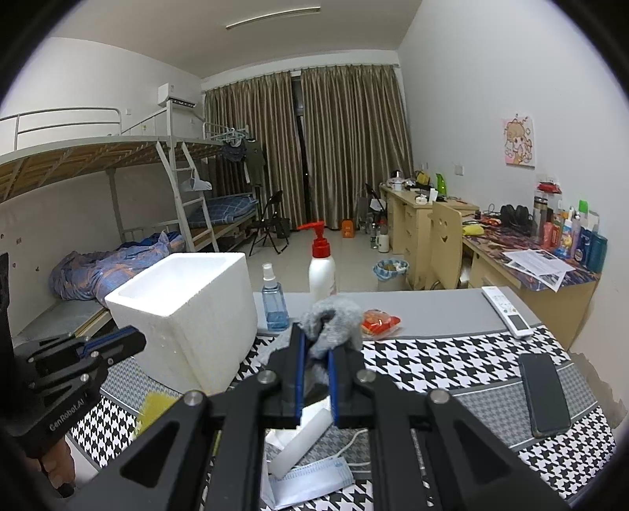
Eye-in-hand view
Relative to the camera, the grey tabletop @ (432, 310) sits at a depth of 0.452 m.
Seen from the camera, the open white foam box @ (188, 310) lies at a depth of 0.242 m.
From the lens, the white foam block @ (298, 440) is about 0.229 m away.
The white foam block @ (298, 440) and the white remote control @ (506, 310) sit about 0.451 m from each other.
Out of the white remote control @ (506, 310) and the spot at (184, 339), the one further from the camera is the white remote control @ (506, 310).
